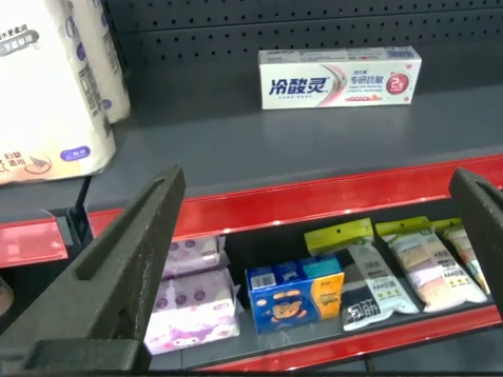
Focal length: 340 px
### Next: overall length of the white toothpaste box.
Estimated 19.3 cm.

### Does the white toothpaste box fit in 12 cm of space side to side? Write 1 for yes and 0 for no.
1

